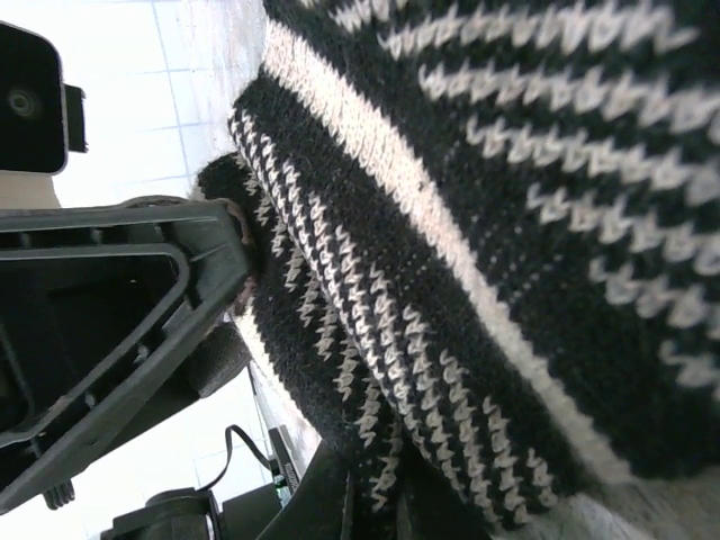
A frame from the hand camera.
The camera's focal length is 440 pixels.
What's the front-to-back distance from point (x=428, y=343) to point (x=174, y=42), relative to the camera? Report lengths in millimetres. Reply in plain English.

Around 514 millimetres deeper.

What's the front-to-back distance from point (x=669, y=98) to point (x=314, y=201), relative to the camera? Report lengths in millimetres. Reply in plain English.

Around 38 millimetres deeper.

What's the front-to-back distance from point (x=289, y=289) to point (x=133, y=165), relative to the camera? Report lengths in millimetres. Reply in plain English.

Around 499 millimetres deeper.

